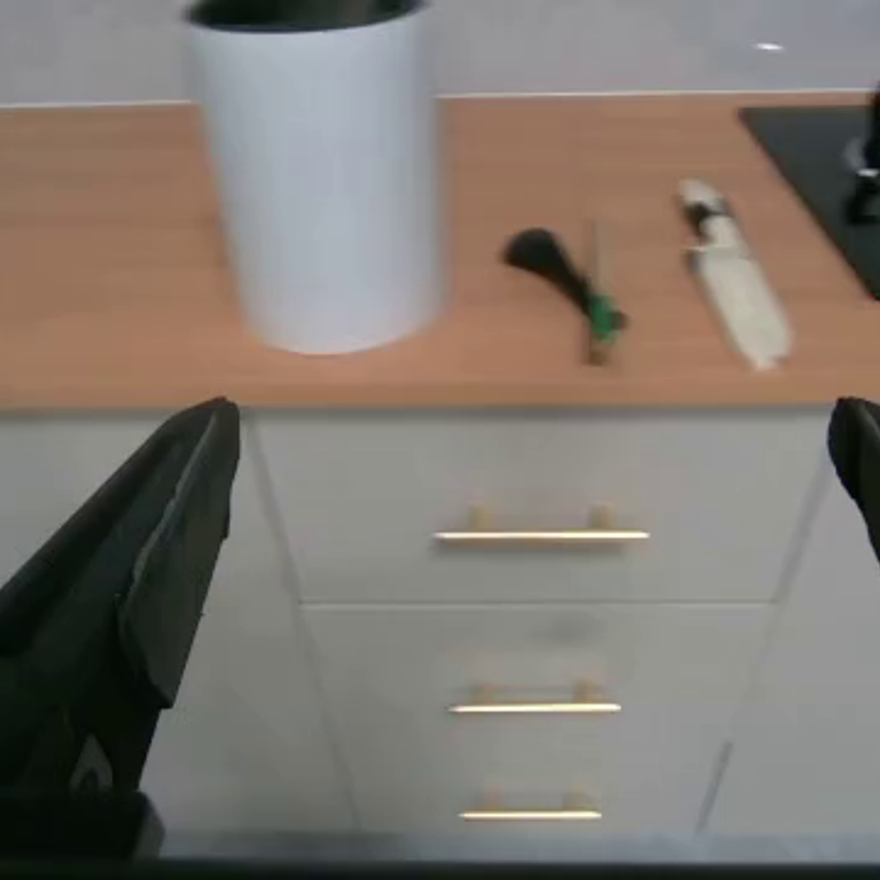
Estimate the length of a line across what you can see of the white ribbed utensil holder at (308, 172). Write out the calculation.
Actual size ~ 12.8 cm
Opposite edges: (219, 181), (438, 161)
Size in pixels = sqrt((438 - 219)**2 + (181 - 161)**2) = 220 px
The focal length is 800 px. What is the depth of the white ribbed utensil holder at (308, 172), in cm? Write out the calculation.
Depth = focal length * actual size / size in pixels = 800 * 12.8 / 220 = 46.5 cm
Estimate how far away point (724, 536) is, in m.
0.586
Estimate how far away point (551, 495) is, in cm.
56.0
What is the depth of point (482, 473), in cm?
54.5
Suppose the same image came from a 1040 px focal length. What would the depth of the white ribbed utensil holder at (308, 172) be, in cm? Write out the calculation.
Depth = focal length * actual size / size in pixels = 1040 * 12.8 / 220 = 60.5 cm
